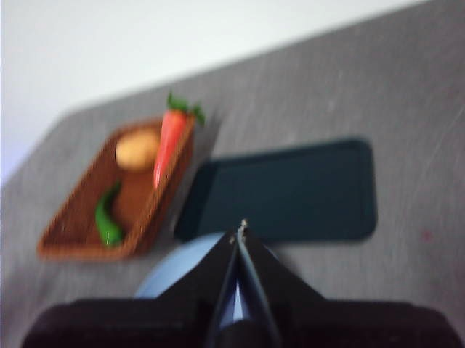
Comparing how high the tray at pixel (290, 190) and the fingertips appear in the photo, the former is higher.
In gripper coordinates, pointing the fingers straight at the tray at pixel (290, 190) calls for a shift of 3 inches to the right and 4 inches down.
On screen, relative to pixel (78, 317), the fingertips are higher.
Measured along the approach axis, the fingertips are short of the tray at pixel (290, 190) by 11 inches.
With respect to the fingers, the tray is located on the right.
